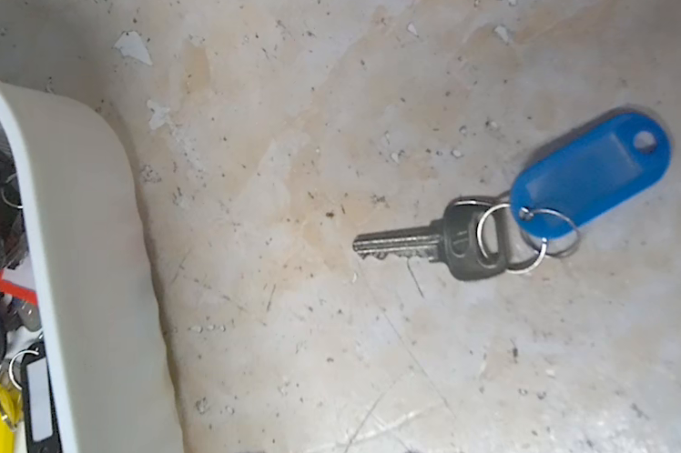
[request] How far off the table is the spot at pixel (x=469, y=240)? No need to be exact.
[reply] 0 mm.
